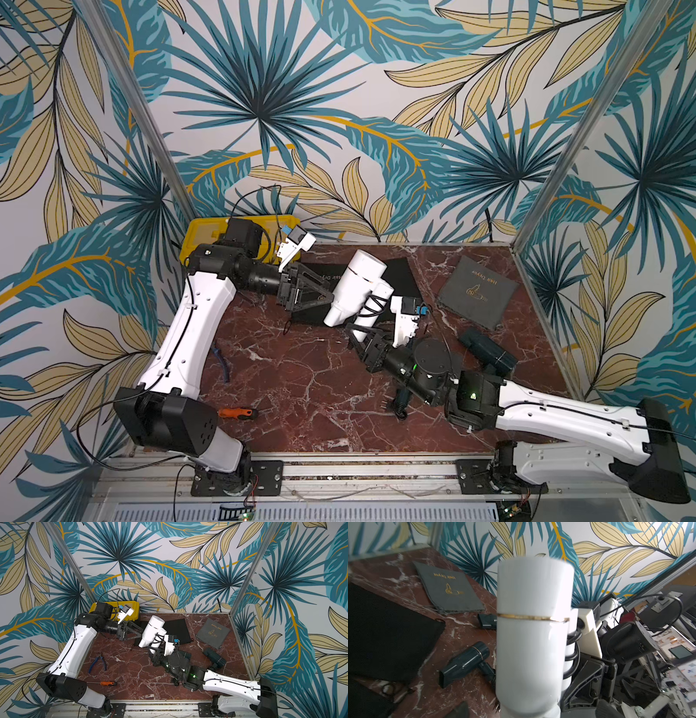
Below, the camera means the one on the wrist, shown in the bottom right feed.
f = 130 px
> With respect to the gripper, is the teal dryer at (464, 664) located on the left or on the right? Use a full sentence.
For alignment with the teal dryer at (464, 664), the direction of travel is left.
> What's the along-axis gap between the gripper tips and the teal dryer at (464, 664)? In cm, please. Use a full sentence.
Projected onto the approach axis, the distance from the fingertips to the teal dryer at (464, 664) comes to 23.7 cm.
